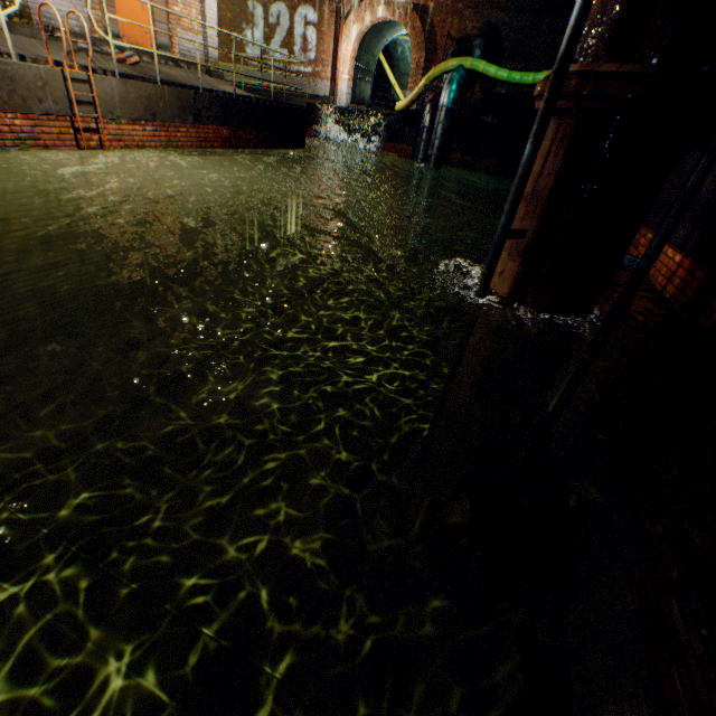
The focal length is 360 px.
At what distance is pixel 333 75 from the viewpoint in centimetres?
1820

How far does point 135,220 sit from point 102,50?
4.16 metres

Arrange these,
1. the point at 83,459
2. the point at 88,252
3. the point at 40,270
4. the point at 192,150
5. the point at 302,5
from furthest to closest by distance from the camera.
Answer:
the point at 302,5 → the point at 192,150 → the point at 88,252 → the point at 40,270 → the point at 83,459

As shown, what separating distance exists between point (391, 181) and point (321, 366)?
1247 centimetres

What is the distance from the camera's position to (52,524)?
4.95 m

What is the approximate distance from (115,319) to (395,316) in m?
7.77

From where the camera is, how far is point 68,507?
5176mm

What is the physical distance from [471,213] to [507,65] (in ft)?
20.2

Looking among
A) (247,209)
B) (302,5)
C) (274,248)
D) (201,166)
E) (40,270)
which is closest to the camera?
(40,270)

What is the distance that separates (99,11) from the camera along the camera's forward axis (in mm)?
8055

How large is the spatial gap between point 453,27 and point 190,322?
17198mm

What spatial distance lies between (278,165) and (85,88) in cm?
657

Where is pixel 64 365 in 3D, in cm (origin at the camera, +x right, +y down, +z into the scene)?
(-573, 14, 698)

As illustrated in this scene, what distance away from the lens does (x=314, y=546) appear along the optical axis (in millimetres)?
5285

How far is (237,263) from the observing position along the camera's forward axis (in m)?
11.8

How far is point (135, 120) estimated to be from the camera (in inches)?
294

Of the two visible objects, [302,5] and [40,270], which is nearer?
[40,270]

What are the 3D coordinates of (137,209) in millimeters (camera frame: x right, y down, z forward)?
(-5053, -3390, 8188)

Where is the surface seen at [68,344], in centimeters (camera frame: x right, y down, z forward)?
(-588, -28, 728)

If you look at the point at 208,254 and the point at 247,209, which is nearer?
the point at 208,254

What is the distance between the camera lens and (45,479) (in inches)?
216

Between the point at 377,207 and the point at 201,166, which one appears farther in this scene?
the point at 377,207

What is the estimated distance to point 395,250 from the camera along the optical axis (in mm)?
17359
